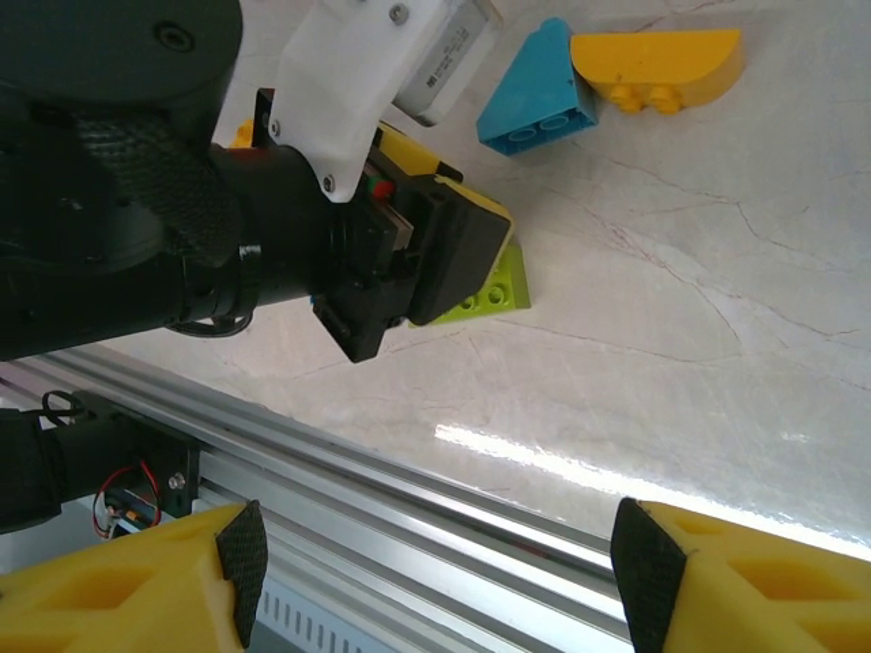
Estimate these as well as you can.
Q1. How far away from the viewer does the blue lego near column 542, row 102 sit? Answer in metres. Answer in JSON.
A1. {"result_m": 0.230}

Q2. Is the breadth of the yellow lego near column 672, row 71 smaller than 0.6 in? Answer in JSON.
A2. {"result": false}

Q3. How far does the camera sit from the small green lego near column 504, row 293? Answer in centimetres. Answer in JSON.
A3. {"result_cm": 25.7}

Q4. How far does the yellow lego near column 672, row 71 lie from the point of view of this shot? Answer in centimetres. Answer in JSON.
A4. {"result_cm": 20.2}

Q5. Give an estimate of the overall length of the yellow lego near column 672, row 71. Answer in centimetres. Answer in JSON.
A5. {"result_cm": 6.2}

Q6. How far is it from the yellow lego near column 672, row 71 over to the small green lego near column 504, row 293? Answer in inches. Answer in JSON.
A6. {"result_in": 4.5}

